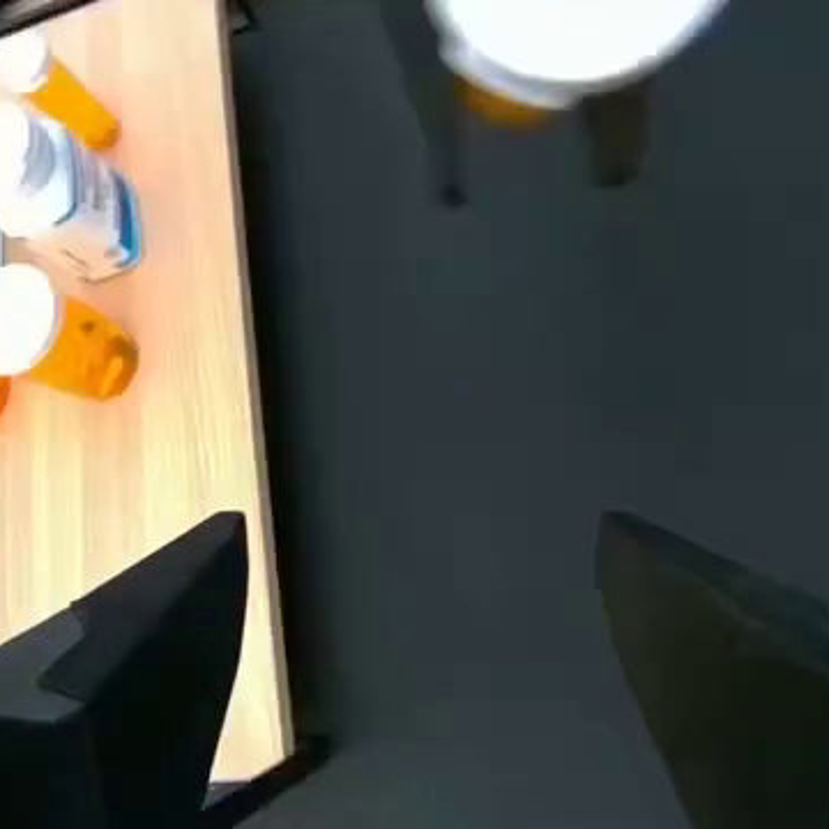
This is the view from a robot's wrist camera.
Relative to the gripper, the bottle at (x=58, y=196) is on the left.
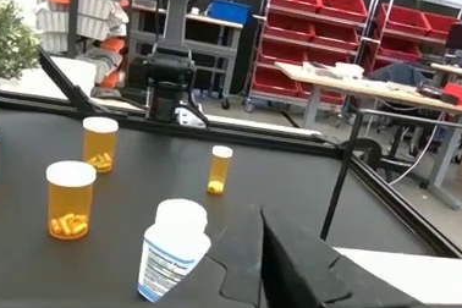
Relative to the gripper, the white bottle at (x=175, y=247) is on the left.
